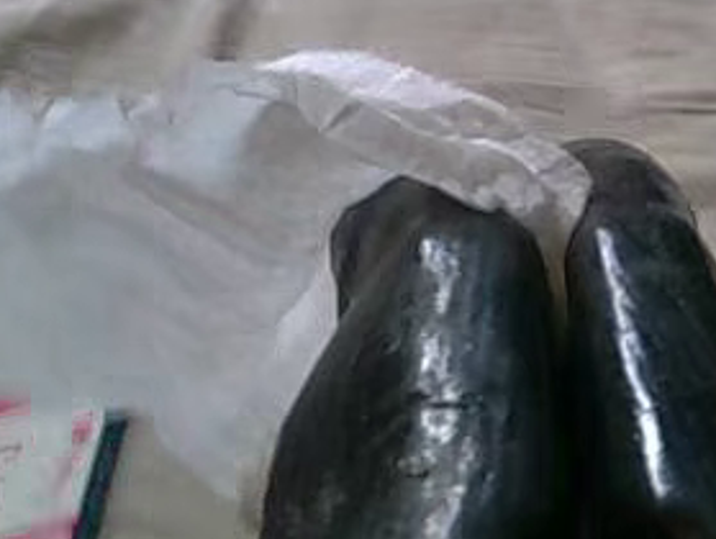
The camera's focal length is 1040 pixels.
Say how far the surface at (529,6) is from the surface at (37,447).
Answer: 33.1 centimeters.
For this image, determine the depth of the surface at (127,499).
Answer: 34.3 centimeters.
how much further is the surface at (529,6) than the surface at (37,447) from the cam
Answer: 18.8 centimeters.
